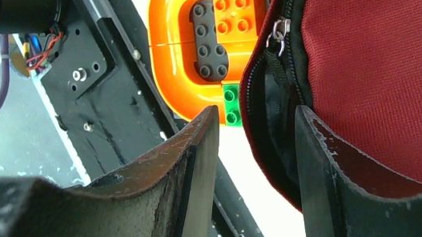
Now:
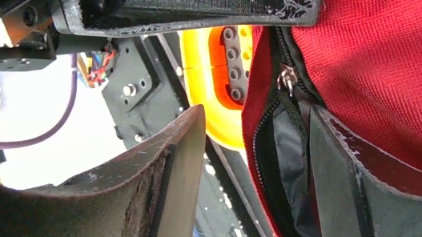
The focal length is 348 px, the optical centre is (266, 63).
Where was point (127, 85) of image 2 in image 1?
[77, 69]
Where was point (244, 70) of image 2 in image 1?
[216, 46]
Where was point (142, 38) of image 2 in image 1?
[95, 19]
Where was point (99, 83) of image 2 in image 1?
[38, 71]
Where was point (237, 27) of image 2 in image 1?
[210, 2]
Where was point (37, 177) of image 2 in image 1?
out of view
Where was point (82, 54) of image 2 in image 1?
[17, 39]
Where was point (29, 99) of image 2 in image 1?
out of view
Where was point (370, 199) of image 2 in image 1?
on the gripper
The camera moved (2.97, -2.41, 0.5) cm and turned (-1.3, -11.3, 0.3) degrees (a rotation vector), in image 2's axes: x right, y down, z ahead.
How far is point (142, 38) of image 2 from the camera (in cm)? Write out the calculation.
In image 1: (95, 19)
Lens distortion: small
With the camera's turn undone = (95, 19) rotated by (1.3, 11.3, -0.3) degrees = (173, 15)
Shift in x = 173 - 142 = 31 px
Pixels from centre = 173 - 266 = -93 px
Depth = (focal length * move right - pixels from centre * move ahead) / shift = (348 * 2.97 - (-93) * 0.5) / 31 = (1033.56 - (-46.5)) / 31 = 1080.06 / 31 = 34.8 cm
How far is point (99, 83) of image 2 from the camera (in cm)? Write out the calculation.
In image 1: (38, 71)
Lens distortion: small
With the camera's turn undone = (38, 71) rotated by (1.3, 11.3, -0.3) degrees = (126, 64)
Shift in x = 126 - 99 = 27 px
Pixels from centre = 126 - 266 = -140 px
Depth = (focal length * move right - pixels from centre * move ahead) / shift = (348 * 2.97 - (-140) * 0.5) / 27 = (1033.56 - (-70)) / 27 = 1103.56 / 27 = 40.9 cm
